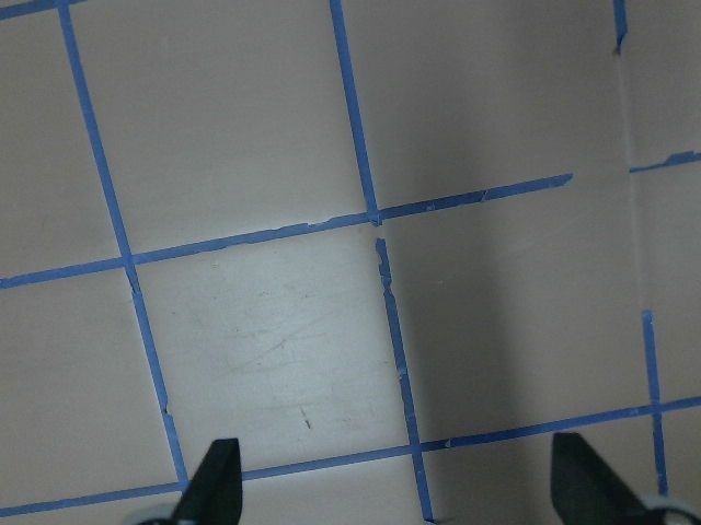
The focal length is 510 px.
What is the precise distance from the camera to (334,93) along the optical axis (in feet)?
1.506

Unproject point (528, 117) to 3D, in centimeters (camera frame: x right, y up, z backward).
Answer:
(15.7, 13.1, -46.0)

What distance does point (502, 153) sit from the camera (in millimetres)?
465

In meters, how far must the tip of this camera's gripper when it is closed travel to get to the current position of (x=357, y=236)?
0.330

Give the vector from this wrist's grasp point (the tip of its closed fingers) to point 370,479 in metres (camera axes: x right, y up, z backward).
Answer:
(0.004, -0.166, -0.360)

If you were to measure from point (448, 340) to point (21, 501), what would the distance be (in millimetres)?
479

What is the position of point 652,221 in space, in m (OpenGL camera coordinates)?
(0.277, 0.038, -0.473)

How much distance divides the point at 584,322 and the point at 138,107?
46.6 centimetres

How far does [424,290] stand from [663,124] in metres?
0.264

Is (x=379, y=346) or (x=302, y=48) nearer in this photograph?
(x=302, y=48)

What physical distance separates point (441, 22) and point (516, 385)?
0.349m

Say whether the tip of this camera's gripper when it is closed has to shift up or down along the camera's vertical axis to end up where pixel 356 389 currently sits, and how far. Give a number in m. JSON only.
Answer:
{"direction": "down", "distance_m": 0.069}

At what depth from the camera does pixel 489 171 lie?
0.468 m

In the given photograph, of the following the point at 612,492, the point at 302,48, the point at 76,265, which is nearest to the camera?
the point at 612,492

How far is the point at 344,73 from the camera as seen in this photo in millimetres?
456

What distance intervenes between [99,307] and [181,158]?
0.169 meters

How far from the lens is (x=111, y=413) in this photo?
51.3 cm

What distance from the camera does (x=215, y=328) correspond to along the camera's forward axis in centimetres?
49.7

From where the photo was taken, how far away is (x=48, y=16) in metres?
0.452

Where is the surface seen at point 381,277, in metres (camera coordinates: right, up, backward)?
(0.025, -0.015, -0.486)

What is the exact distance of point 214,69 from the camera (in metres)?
0.457

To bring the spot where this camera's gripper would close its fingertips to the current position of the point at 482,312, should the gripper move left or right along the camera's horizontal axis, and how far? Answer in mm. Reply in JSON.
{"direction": "right", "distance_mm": 111}

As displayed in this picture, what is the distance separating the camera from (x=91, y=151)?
47.1 centimetres

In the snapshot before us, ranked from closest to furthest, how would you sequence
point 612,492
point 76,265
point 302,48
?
point 612,492 → point 302,48 → point 76,265

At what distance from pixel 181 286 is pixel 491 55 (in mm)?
359

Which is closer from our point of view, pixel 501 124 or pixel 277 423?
pixel 501 124

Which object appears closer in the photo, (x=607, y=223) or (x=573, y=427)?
(x=607, y=223)
